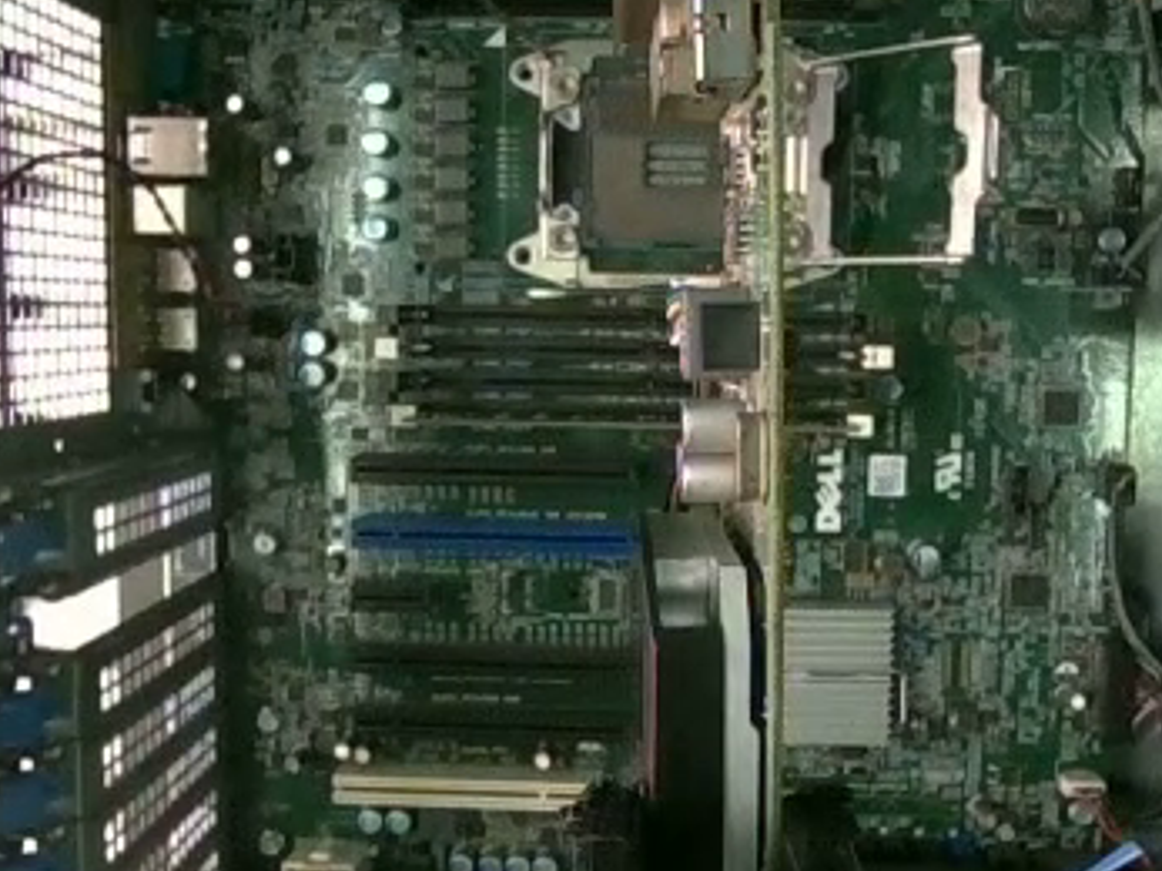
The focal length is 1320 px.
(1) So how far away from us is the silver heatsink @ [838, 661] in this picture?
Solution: around 41.8 centimetres
